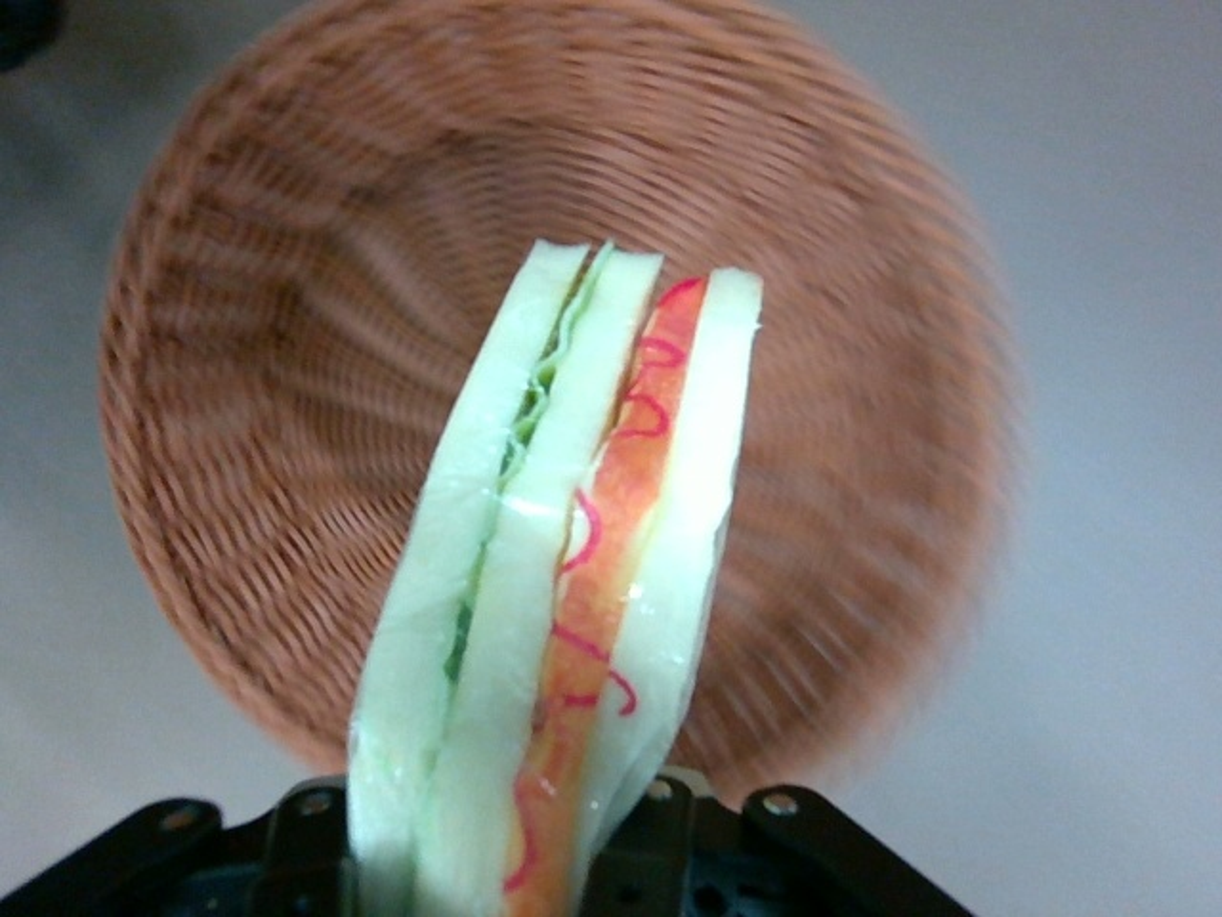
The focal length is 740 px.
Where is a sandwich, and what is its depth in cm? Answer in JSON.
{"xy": [524, 696], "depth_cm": 10.6}
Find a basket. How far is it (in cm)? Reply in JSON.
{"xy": [340, 209], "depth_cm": 26.4}
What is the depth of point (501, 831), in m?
0.098
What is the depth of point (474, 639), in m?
0.109
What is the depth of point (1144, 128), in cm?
24.6
